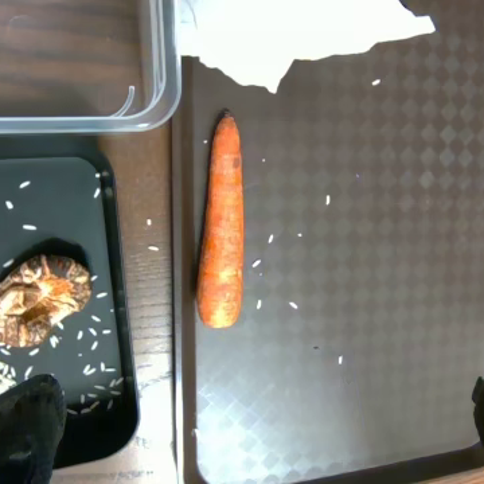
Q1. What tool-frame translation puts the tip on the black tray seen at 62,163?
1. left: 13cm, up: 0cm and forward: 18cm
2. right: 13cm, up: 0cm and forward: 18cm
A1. 1. left: 13cm, up: 0cm and forward: 18cm

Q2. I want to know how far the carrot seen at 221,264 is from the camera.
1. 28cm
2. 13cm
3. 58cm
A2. 1. 28cm

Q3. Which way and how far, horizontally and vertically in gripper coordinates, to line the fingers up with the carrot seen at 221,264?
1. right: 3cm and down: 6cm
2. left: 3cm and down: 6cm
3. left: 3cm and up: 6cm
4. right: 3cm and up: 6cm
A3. 2. left: 3cm and down: 6cm

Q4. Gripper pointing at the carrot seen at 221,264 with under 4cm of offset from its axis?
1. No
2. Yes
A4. 1. No

